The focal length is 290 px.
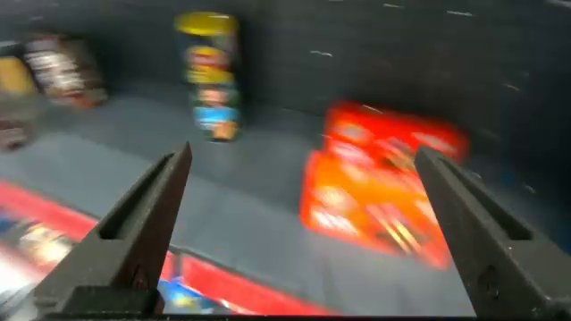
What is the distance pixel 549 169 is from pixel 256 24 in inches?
19.54

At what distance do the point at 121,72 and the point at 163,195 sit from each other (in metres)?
0.676

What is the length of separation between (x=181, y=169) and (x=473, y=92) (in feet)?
1.422

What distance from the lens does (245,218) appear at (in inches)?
16.21

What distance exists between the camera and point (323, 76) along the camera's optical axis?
47.3cm

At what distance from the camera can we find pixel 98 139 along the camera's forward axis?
0.552 metres

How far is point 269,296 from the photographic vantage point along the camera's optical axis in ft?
1.107

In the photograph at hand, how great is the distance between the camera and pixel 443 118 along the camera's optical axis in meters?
0.444

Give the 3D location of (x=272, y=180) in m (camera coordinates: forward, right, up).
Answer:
(0.468, -0.019, -0.031)

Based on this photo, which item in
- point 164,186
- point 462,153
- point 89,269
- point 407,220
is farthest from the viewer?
point 462,153

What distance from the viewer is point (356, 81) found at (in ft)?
1.502

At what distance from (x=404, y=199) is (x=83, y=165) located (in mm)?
520

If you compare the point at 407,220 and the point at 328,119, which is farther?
the point at 328,119

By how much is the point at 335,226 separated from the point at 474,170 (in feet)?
0.857

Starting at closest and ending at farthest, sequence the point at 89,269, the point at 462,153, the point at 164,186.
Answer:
the point at 89,269, the point at 164,186, the point at 462,153

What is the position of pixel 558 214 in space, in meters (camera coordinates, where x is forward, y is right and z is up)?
(0.422, 0.397, -0.078)

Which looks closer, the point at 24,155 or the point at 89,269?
the point at 89,269

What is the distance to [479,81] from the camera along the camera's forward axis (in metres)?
0.395

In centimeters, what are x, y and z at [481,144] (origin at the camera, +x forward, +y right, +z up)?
(44.6, 30.1, 2.5)

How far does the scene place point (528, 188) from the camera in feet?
1.490

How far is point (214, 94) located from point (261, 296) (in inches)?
12.17

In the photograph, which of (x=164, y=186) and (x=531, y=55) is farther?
(x=531, y=55)

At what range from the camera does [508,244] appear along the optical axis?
0.073 meters
